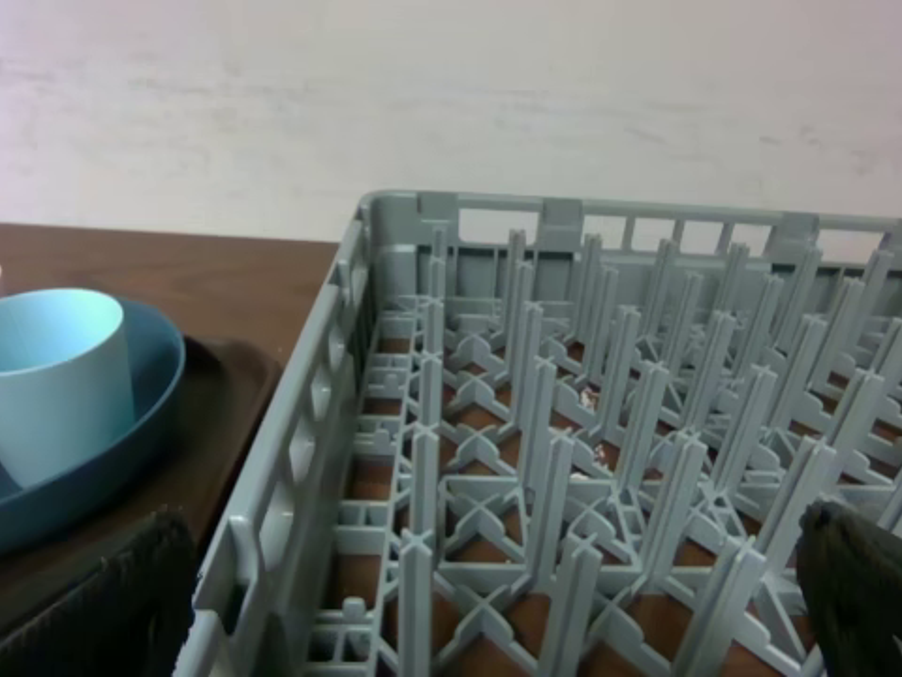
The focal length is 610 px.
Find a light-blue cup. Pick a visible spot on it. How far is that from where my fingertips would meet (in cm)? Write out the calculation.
Where the fingertips would meet: pixel (481, 560), depth ≈ 9.5 cm
Light-blue cup: pixel (64, 337), depth ≈ 30.7 cm
Forward = object depth - fingertip depth = 30.7 - 9.5 = 21.2 cm
Right of the fingertips ≈ -21.2 cm
Down from the fingertips ≈ -3.4 cm
Total distance = √(forward² + right² + down²) = √(21.2² + (-21.2)² + (-3.4)²) = 30.2 cm
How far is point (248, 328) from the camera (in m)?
0.464
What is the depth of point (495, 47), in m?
0.522
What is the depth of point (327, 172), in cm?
57.6
